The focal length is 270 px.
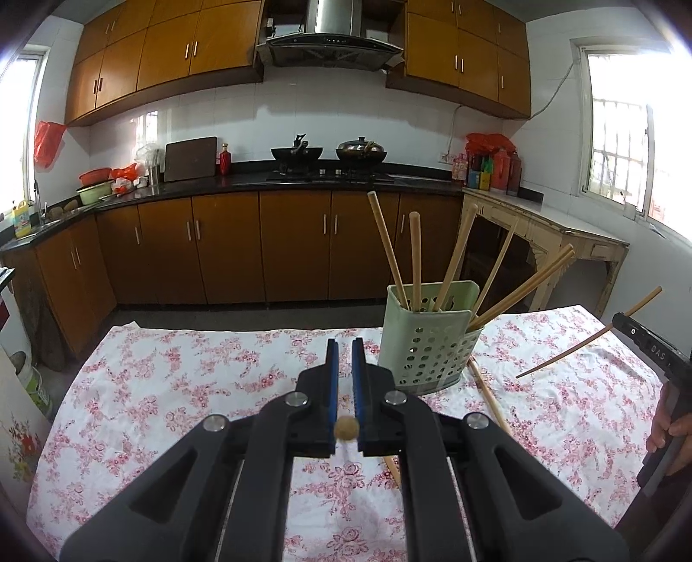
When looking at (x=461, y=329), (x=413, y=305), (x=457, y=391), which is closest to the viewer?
(x=413, y=305)

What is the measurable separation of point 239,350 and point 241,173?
1.62m

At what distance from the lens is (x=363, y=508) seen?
0.19 m

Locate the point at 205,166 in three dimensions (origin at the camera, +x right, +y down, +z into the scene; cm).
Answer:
(-98.0, -81.4, 155.3)

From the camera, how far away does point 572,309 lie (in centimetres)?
56.5

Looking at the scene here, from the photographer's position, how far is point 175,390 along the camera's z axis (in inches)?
11.75

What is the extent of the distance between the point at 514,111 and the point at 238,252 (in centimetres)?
222.5

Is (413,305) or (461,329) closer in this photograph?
(413,305)

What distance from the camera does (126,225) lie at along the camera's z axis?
116.1cm

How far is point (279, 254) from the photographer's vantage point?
144.2cm

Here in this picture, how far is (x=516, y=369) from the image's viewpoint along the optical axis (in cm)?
37.6

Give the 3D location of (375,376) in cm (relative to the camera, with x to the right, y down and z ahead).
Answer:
(1.1, 3.5, 9.4)

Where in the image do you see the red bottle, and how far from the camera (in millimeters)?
(224,159), 1557 millimeters

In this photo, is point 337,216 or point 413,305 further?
point 337,216

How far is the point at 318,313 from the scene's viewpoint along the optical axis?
1603 mm

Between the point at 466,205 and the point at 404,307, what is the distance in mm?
1376

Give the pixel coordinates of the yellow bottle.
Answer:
[23,221]

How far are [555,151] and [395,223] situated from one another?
1.39m

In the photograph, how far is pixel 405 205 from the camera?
1429 mm
